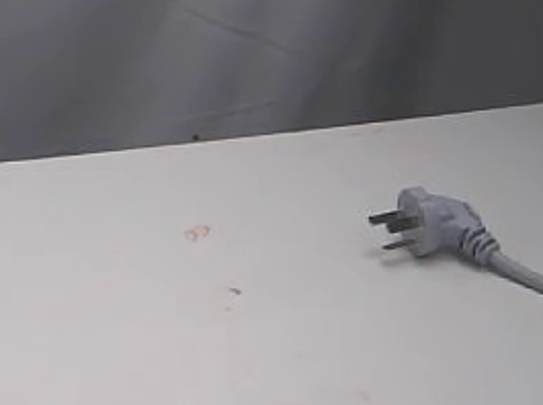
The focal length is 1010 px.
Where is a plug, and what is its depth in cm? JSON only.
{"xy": [429, 223], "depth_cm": 51.5}
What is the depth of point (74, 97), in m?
0.940
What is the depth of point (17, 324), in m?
0.499
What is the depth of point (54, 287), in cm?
52.7
